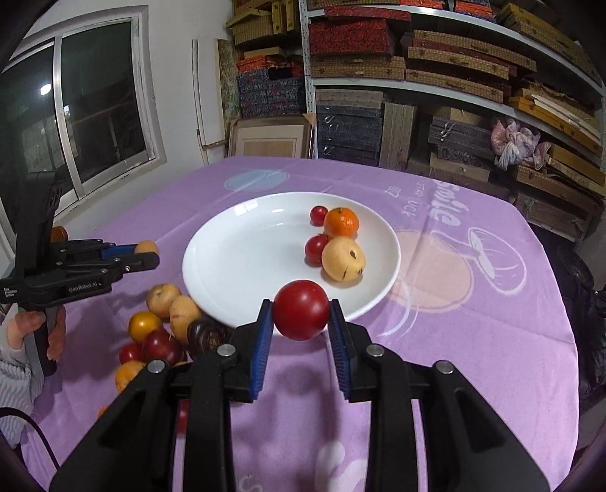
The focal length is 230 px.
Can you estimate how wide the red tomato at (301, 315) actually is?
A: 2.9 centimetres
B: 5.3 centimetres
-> A: 2.9 centimetres
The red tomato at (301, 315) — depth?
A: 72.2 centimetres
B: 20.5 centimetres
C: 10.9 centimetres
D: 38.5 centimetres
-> C: 10.9 centimetres
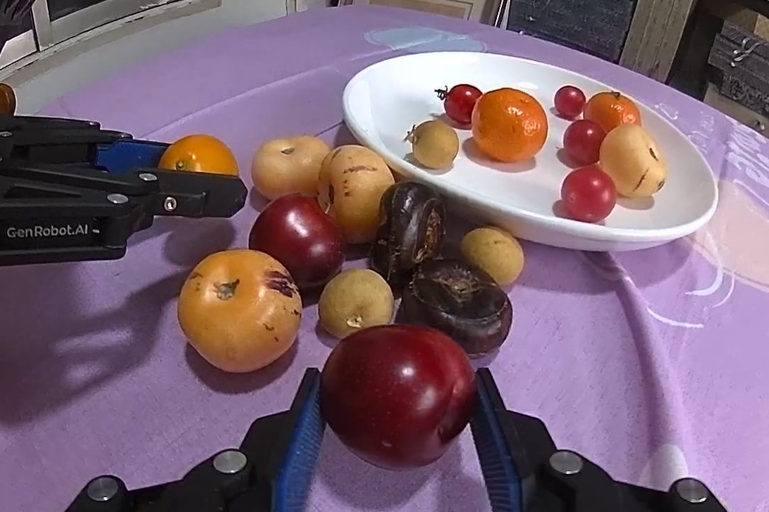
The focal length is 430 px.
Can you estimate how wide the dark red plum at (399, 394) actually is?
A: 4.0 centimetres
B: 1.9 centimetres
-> A: 4.0 centimetres
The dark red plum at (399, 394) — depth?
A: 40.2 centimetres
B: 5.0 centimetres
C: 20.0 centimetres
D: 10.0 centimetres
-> D: 10.0 centimetres
